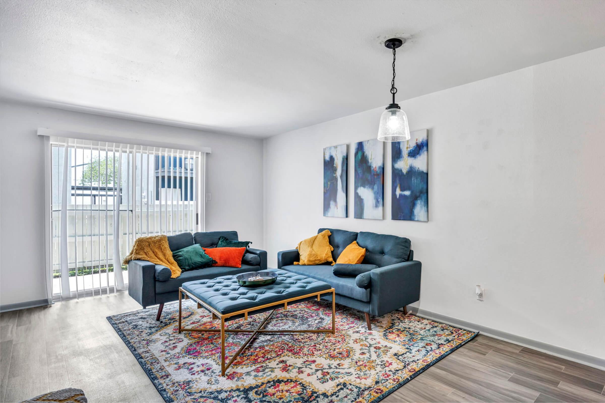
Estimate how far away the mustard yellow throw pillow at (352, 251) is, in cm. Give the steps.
Opposite edges: (338, 255), (364, 255)
Real size: about 30.7 cm
Size in pixels = 364 - 338 = 26 px
Focal length: about 320 px
Distance from the camera = focal length * real size / size in pixels = 320 * 30.7 / 26 = 377.8 cm
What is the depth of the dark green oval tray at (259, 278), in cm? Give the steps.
Opposite edges: (236, 280), (277, 276)
Real size: about 37.2 cm
Size in pixels = sqrt((277 - 236)^2 + (280 - 276)^2) = 41 px
Distance from the camera = focal length * real size / size in pixels = 320 * 37.2 / 41 = 290.3 cm
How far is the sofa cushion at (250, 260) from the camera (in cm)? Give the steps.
Opposite edges: (242, 257), (260, 262)
Real size: about 24.2 cm
Size in pixels = sqrt((260 - 242)^2 + (262 - 257)^2) = 19 px
Distance from the camera = focal length * real size / size in pixels = 320 * 24.2 / 19 = 407.6 cm
